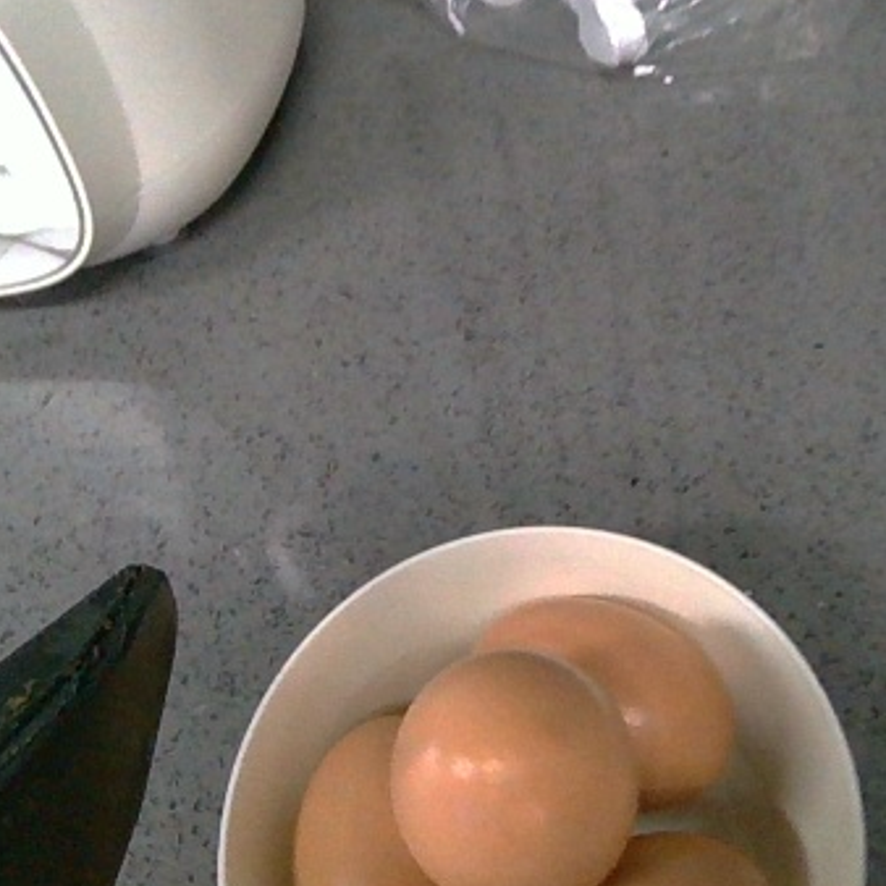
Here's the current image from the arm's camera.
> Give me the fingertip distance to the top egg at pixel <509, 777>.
7.3cm
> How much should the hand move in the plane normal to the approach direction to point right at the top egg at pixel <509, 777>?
0.6cm left, 6.5cm down
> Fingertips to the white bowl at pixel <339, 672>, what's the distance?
13.3cm
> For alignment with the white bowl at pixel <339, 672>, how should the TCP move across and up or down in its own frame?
4.1cm left, 9.7cm down
